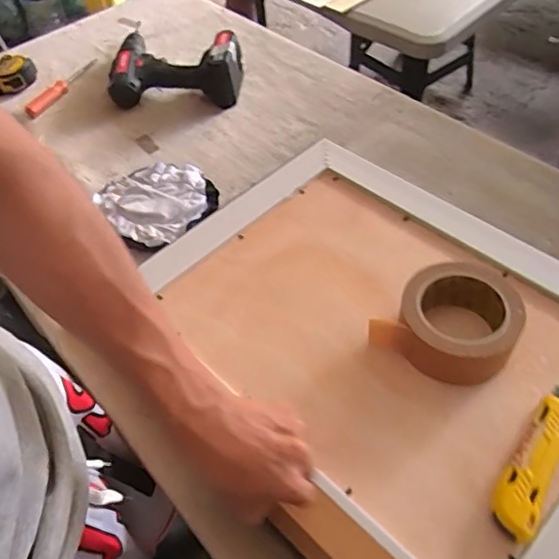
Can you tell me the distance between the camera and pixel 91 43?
1058 millimetres

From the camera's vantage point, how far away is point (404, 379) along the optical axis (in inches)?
20.33

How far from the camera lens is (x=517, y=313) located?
487 millimetres

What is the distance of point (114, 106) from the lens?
89.3cm

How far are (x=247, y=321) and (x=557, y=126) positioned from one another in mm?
1645

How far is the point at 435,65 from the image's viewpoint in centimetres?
212.0

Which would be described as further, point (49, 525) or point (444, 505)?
point (444, 505)

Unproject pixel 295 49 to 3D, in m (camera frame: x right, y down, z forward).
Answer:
(0.028, -0.402, 0.964)

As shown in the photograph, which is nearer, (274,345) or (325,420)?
(325,420)

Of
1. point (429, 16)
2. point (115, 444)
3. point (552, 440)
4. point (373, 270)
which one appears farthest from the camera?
point (429, 16)

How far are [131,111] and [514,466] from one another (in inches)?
29.31

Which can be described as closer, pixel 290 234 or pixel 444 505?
pixel 444 505

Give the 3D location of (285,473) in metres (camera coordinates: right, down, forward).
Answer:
(0.004, 0.134, 0.381)

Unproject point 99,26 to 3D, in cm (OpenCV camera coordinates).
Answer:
(-35.9, -50.4, 109.6)

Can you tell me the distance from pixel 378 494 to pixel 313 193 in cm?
37.4

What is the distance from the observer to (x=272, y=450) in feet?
1.271

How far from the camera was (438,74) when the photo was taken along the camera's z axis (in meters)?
1.966

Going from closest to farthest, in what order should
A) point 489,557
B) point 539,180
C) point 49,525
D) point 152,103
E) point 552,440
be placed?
point 49,525
point 489,557
point 552,440
point 539,180
point 152,103

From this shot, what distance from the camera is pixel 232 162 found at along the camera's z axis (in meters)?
0.771

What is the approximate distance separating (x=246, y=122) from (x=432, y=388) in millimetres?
510

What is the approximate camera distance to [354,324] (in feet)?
1.836

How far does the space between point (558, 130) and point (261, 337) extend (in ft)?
5.395

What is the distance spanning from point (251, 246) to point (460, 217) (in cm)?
24.2
